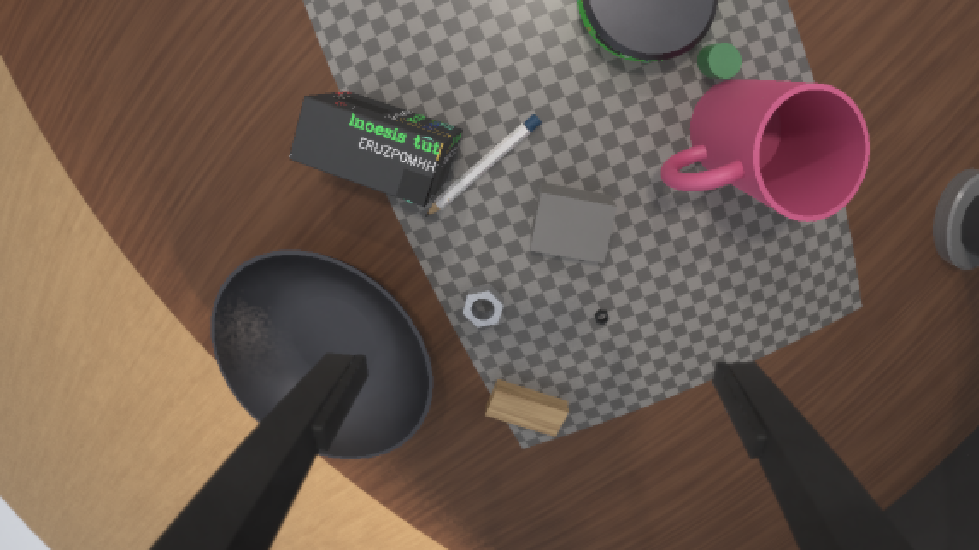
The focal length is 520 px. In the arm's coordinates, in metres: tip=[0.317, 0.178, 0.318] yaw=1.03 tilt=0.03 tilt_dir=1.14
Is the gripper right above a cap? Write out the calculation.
Cap: pixel (720, 60)
Where the gripper would land: (535, 173)
Error right in the image ≈ 0.114 m
Error up in the image ≈ 0.080 m
Image right, in the arm's axes = (cos(yaw), sin(yaw)) = (cos(1.03), sin(1.03)) = (0.515, 0.857)
Image up, in the arm's axes = (-sin(yaw), cos(yaw)) = (-0.857, 0.515)
Move = error right × image right + error up × image up = 0.114 × (0.515, 0.857) + 0.080 × (-0.857, 0.515) = (-0.010, 0.139) m
Goal = tip + move = (0.317, 0.178) + (-0.010, 0.139) = (0.307, 0.317) m
Length of the move = √((-0.010)² + 0.139²) = 0.139 m
Lined up (within 0.02 m)? 0.139 ≥ 0.02, so no
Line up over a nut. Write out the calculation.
Nut: pixel (482, 316)
Where the gripper would land: (535, 173)
Error right in the image ≈ -0.037 m
Error up in the image ≈ -0.102 m
Image right, in the arm's axes = (cos(yaw), sin(yaw)) = (cos(1.03), sin(1.03)) = (0.515, 0.857)
Image up, in the arm's axes = (-sin(yaw), cos(yaw)) = (-0.857, 0.515)
Move = error right × image right + error up × image up = -0.037 × (0.515, 0.857) + (-0.102) × (-0.857, 0.515) = (0.068, -0.084) m
Goal = tip + move = (0.317, 0.178) + (0.068, -0.084) = (0.385, 0.094) m
Length of the move = √(0.068² + (-0.084)²) = 0.108 m
Lined up before the move (within 0.02 m)? 0.108 ≥ 0.02, so no
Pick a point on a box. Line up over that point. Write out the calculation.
Box: pixel (375, 144)
Where the gripper would land: (535, 173)
Error right in the image ≈ -0.087 m
Error up in the image ≈ 0.029 m
Image right, in the arm's axes = (cos(yaw), sin(yaw)) = (cos(1.03), sin(1.03)) = (0.515, 0.857)
Image up, in the arm's axes = (-sin(yaw), cos(yaw)) = (-0.857, 0.515)
Move = error right × image right + error up × image up = -0.087 × (0.515, 0.857) + 0.029 × (-0.857, 0.515) = (-0.070, -0.060) m
Goal = tip + move = (0.317, 0.178) + (-0.070, -0.060) = (0.247, 0.118) m
Length of the move = √((-0.070)² + (-0.060)²) = 0.092 m
Lined up before the move (within 0.02 m)? 0.092 ≥ 0.02, so no
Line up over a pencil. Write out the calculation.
Pencil: pixel (486, 163)
Where the gripper would land: (535, 173)
Error right in the image ≈ -0.033 m
Error up in the image ≈ 0.008 m
Image right, in the arm's axes = (cos(yaw), sin(yaw)) = (cos(1.03), sin(1.03)) = (0.515, 0.857)
Image up, in the arm's axes = (-sin(yaw), cos(yaw)) = (-0.857, 0.515)
Move = error right × image right + error up × image up = -0.033 × (0.515, 0.857) + 0.008 × (-0.857, 0.515) = (-0.024, -0.024) m
Goal = tip + move = (0.317, 0.178) + (-0.024, -0.024) = (0.293, 0.154) m
Length of the move = √((-0.024)² + (-0.024)²) = 0.034 m
Lined up before the move (within 0.02 m)? 0.034 ≥ 0.02, so no
